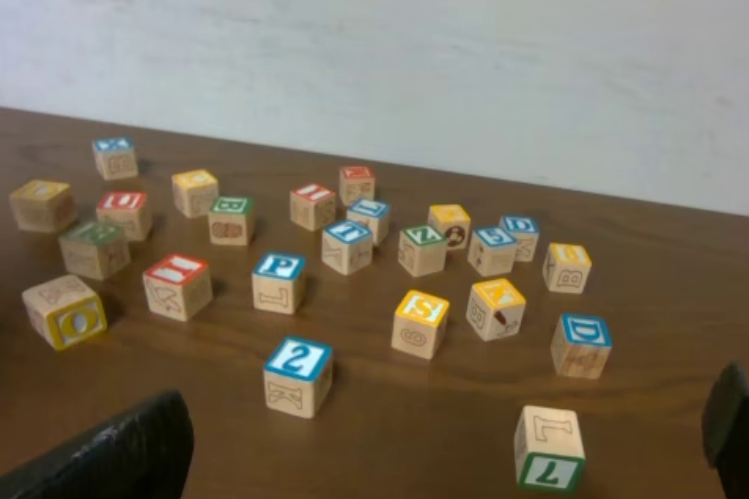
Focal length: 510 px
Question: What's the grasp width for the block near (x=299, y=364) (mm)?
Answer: 37 millimetres.

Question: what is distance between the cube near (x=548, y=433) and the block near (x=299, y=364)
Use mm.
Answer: 140 millimetres.

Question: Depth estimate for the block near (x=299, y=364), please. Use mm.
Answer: 283 millimetres.

